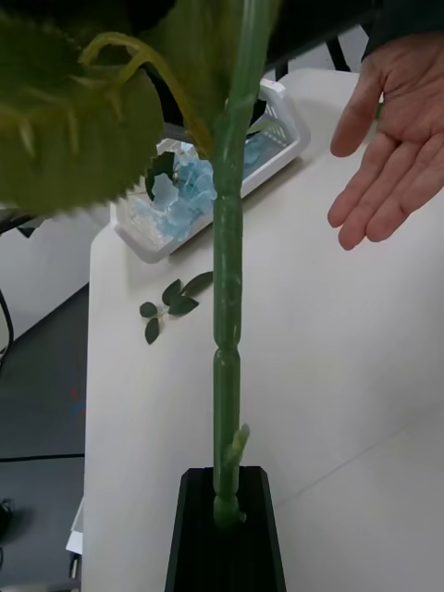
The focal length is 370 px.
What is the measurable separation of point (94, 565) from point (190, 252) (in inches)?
18.63

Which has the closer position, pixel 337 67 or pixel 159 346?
pixel 159 346

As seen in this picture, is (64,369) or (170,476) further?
(64,369)

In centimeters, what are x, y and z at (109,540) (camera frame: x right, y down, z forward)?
(-11.7, 26.4, 39.0)

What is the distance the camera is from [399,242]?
409mm

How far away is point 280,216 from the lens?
0.572m

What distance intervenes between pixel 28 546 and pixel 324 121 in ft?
6.267

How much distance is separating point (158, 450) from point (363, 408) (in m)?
0.240

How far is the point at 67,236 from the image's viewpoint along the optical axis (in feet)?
8.363

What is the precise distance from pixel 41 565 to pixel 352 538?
1.654m

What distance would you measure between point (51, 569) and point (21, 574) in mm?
177

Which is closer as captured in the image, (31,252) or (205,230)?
(205,230)

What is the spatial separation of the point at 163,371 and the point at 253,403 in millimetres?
165

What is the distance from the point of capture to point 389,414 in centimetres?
30.5

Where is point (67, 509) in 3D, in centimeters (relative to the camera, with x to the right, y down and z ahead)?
(-63.8, 90.0, 152.7)

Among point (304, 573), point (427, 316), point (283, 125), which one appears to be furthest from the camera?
point (283, 125)

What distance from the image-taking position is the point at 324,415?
1.109 ft

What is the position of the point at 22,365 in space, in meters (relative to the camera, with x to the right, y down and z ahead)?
(-1.444, 0.509, 2.680)

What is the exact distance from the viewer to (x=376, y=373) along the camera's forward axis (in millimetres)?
333

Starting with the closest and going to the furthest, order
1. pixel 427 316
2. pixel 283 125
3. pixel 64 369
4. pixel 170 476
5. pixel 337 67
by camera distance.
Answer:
pixel 427 316 < pixel 170 476 < pixel 283 125 < pixel 337 67 < pixel 64 369

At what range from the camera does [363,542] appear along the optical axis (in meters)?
0.262

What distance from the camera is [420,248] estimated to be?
1.271 feet

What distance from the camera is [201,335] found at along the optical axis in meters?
0.509
